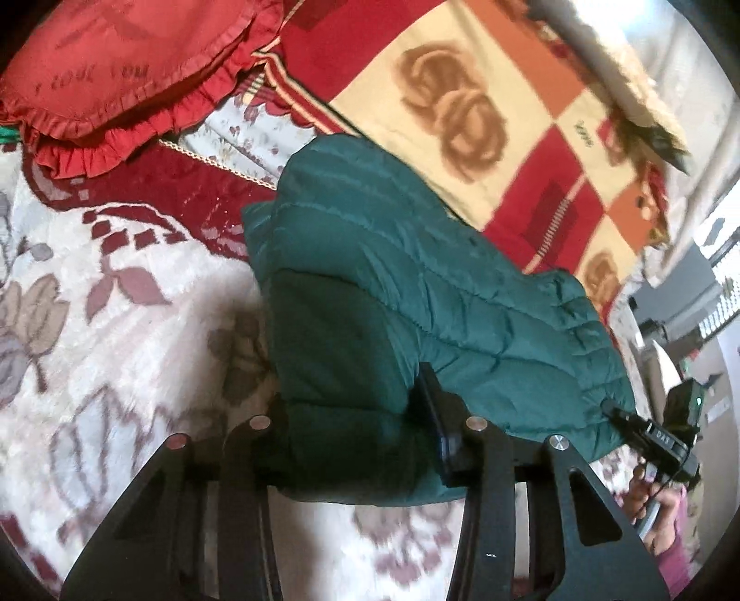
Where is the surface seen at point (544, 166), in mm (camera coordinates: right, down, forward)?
(293, -226, 362)

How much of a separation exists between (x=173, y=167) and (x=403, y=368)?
1.021 feet

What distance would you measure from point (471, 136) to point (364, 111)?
152mm

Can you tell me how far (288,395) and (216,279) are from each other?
0.480 feet

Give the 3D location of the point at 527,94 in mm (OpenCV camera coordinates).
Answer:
(243, -317, 292)

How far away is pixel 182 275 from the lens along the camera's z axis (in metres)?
0.19

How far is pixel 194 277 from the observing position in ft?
0.63

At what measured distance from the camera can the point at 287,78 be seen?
0.24 metres

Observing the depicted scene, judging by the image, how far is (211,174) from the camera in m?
0.26

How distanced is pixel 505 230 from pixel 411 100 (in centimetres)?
23.7

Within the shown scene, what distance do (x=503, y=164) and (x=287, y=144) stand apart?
11.85 inches

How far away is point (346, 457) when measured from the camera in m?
0.08

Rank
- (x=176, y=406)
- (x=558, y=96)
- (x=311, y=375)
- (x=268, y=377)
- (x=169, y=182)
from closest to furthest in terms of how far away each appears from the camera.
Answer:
(x=311, y=375)
(x=176, y=406)
(x=268, y=377)
(x=169, y=182)
(x=558, y=96)

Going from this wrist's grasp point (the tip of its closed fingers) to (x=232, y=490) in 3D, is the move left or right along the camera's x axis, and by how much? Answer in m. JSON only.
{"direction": "left", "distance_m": 0.031}

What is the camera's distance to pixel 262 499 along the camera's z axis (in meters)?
0.05

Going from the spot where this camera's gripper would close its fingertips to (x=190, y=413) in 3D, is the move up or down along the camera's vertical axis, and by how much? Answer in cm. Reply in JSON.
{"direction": "down", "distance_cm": 2.8}

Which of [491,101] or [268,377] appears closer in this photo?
[268,377]

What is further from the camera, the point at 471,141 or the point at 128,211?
the point at 471,141

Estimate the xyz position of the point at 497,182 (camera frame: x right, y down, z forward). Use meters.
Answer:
(0.192, -0.177, 0.359)

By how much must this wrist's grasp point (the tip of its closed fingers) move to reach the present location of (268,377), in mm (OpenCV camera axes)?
(-65, 14, 49)

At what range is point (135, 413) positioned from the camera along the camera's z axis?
0.12 metres

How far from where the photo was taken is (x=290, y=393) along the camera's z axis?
0.09m

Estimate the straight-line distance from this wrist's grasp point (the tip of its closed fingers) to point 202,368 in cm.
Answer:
10.2

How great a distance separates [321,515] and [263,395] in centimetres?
8.7

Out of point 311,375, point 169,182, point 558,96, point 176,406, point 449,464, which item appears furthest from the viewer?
point 558,96

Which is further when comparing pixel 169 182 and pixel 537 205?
pixel 537 205

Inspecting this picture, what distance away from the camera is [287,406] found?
0.09m
